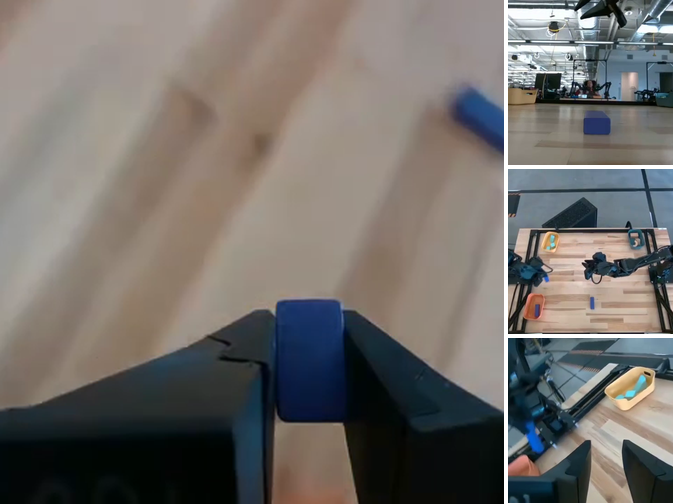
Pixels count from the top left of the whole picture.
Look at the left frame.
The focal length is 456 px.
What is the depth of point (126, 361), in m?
0.26
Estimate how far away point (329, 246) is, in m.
0.32
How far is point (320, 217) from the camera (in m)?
0.32
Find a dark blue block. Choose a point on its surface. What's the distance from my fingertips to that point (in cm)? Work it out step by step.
Where the fingertips would meet: at (301, 336), depth ≈ 11.0 cm
Dark blue block: at (307, 356), depth ≈ 9.0 cm
Ahead = object depth − fingertip depth = 9.0 − 11.0 = -2.0 cm
Right of the fingertips ≈ -0.1 cm
Down from the fingertips ≈ 0.1 cm
Straight-line distance = √(ahead² + right² + down²) = √((-2.0)² + (-0.1)² + 0.1²) = 2.0 cm
